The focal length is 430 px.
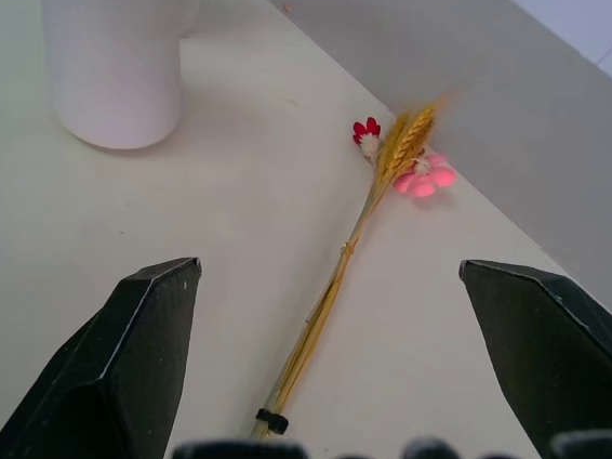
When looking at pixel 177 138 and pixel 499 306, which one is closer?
pixel 499 306

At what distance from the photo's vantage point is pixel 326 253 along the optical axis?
0.275m

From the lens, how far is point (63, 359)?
0.198 feet

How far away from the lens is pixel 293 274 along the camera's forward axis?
259mm

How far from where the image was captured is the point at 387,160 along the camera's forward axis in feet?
1.021

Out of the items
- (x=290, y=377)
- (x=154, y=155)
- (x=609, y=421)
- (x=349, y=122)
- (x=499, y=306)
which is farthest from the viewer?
(x=349, y=122)

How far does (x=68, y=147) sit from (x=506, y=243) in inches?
12.72

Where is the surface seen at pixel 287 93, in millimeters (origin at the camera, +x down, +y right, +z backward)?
(-112, -16, -354)

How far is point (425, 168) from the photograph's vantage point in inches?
12.41

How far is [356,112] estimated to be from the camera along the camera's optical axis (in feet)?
1.214

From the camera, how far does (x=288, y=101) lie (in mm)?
349

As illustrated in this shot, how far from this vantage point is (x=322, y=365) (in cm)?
23.3

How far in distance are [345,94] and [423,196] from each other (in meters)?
0.117

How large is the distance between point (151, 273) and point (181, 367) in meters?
0.021

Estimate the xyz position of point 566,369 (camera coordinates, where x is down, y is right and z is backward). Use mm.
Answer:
(22, 42, -69)

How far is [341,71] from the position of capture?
39.7 centimetres

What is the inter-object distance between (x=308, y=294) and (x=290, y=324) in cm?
2.2

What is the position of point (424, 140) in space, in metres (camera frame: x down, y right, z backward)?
(-0.068, 0.090, -0.327)

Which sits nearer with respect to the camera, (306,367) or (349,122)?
(306,367)

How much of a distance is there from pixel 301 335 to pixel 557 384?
173 mm

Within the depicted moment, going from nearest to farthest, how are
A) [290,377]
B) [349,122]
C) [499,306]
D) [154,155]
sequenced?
1. [499,306]
2. [290,377]
3. [154,155]
4. [349,122]

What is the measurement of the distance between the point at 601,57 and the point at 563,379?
704 mm

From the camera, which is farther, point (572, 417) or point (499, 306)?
point (499, 306)
